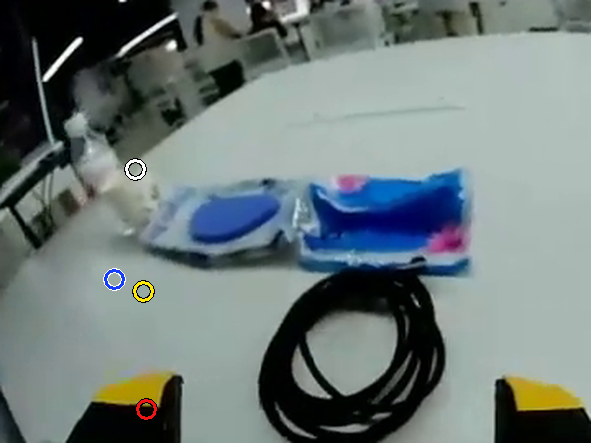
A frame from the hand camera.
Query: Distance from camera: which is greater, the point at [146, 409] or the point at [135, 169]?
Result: point at [135, 169]
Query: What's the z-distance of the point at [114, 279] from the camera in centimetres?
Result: 35.9
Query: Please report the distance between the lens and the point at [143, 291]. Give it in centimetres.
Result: 31.8
